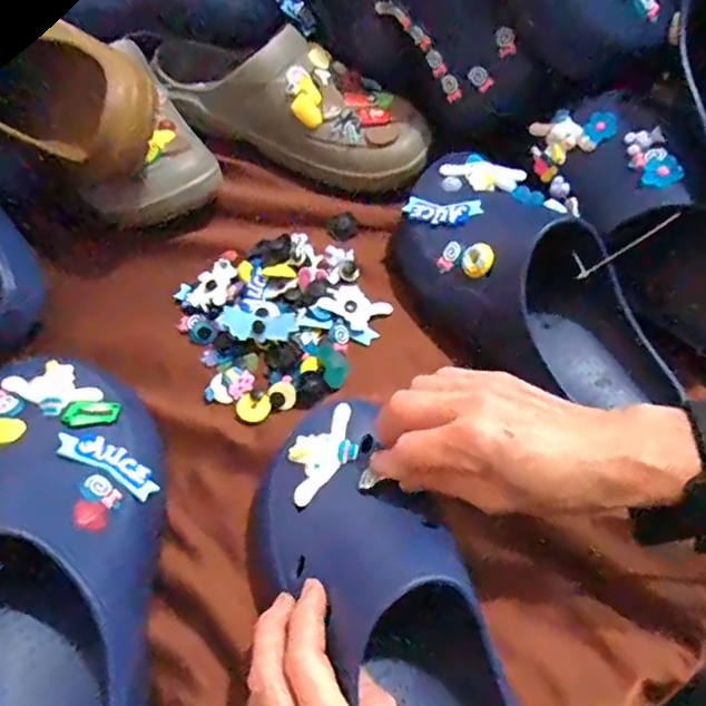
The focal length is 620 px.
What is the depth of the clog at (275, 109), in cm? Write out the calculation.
Edge pixels: (157, 46), (427, 162)
Physical span ≈ 27.2 cm
Apparent span = √((427 − 157)² + (162 − 46)²) = 294 px
Depth = focal length × physical span ÷ apparent span = 620 × 27.2 ÷ 294 = 57.4 cm
